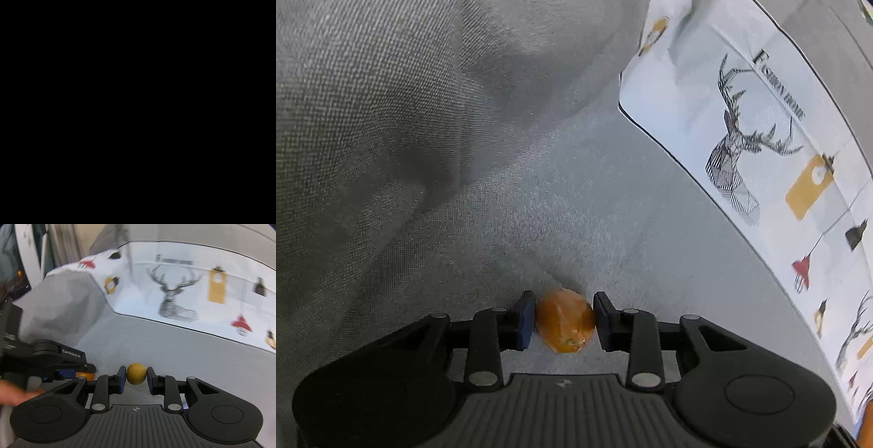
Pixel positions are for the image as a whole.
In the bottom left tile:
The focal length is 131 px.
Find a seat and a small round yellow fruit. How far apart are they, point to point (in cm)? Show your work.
Seat: pixel (172, 353), depth ≈ 28.6 cm
Small round yellow fruit: pixel (136, 373), depth ≈ 13.8 cm
Gap in the image plane ≈ 8.2 cm
Depth gap = 28.6 − 13.8 = 14.8 cm
Distance = √(gap in the image plane² + depth gap²) = √(8.2² + 14.8²) = 16.9 cm
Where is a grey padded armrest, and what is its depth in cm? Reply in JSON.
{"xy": [60, 307], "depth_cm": 25.9}
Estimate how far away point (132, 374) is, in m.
0.138
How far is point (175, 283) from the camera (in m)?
0.398
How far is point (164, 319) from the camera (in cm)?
37.2
